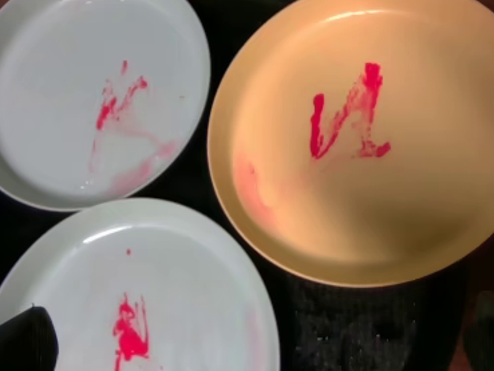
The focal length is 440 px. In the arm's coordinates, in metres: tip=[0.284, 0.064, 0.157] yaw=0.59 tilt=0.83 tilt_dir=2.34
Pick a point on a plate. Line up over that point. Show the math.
Plate: pixel (86, 79)
Spot straight below the gripper: (309, 346)
Gap right in the image ≈ -0.154 m
Gap up in the image ≈ 0.184 m
Image right, in the arm's axes = (cos(yaw), sin(yaw)) = (cos(0.59), sin(0.59)) = (0.831, 0.556)
Image up, in the arm's axes = (-sin(yaw), cos(yaw)) = (-0.556, 0.831)
Move = gap right * image right + gap up * image up = -0.154 * (0.831, 0.556) + 0.184 * (-0.556, 0.831) = (-0.230, 0.067) m
Target = tip + move = (0.284, 0.064) + (-0.230, 0.067) = (0.054, 0.131) m
Length of the move = sqrt((-0.230)^2 + 0.067^2) = 0.240 m
Lined up to begin with (within 0.02 m)? 0.240 >= 0.02, so no
